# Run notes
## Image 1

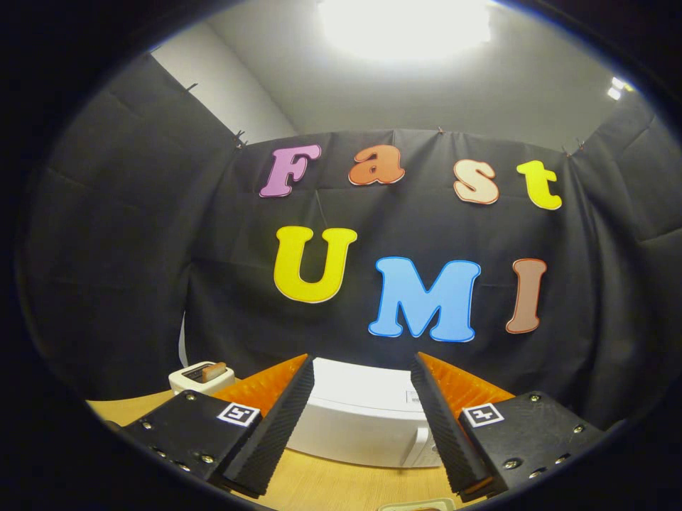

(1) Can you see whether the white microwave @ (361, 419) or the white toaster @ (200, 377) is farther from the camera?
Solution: the white toaster
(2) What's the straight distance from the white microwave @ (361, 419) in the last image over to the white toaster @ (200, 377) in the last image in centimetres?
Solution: 46.2 cm
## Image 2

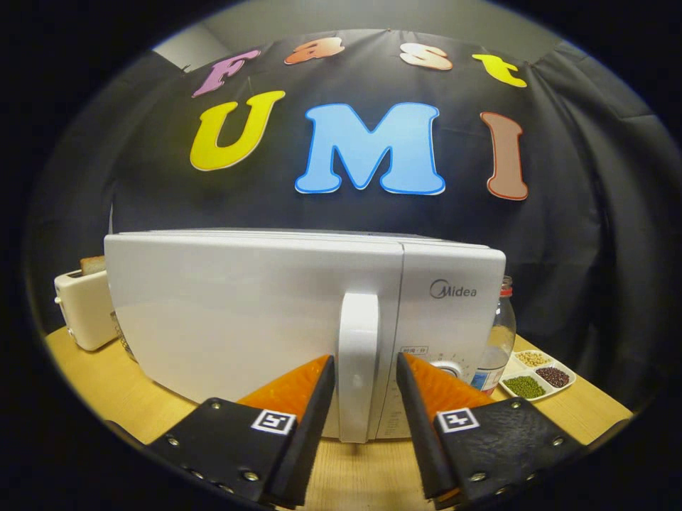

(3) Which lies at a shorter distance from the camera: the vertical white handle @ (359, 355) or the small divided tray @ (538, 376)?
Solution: the vertical white handle
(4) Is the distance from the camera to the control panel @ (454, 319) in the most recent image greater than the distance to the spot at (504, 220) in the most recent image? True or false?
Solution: false
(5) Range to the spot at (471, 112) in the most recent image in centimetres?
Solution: 43.1 cm
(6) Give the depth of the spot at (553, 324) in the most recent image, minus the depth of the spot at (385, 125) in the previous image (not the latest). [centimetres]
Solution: -152.6 cm
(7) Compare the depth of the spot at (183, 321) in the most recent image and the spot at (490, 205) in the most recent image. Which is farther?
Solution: the spot at (490, 205) in the most recent image
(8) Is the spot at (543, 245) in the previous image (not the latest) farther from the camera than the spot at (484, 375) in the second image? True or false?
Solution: true
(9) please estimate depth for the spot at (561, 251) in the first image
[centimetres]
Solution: 55.9 cm
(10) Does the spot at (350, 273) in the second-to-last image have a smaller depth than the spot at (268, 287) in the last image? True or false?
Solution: false
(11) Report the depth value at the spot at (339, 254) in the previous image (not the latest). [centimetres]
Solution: 78.7 cm
